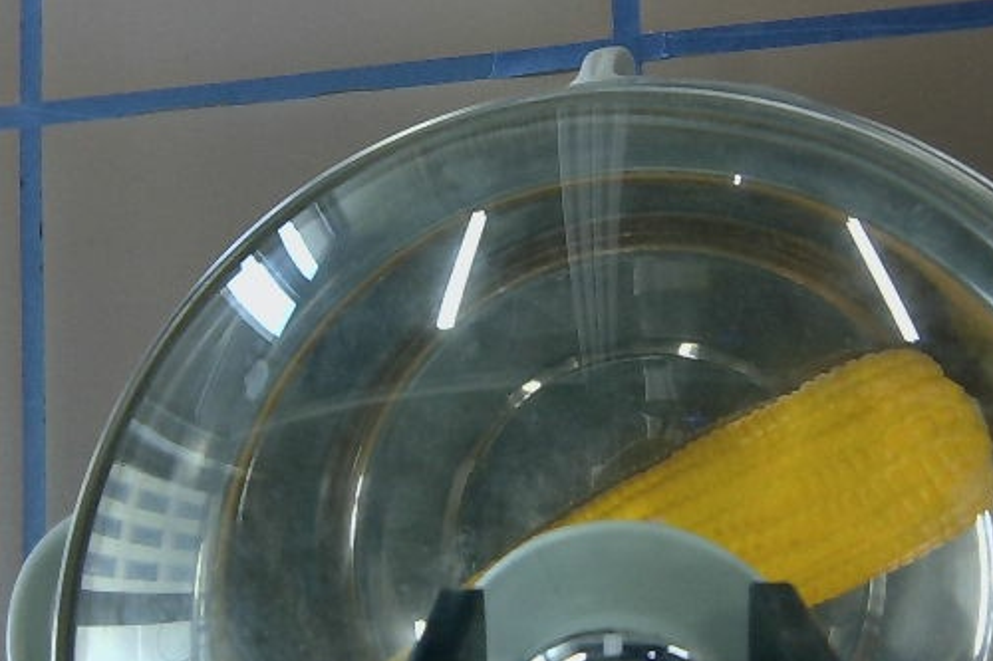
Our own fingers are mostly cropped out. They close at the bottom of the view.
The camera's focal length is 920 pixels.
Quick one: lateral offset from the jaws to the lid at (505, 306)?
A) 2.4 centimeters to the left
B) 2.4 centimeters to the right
A)
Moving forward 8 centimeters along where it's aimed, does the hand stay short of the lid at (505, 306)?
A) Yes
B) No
A)
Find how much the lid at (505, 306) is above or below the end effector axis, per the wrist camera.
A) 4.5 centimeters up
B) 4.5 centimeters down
A)
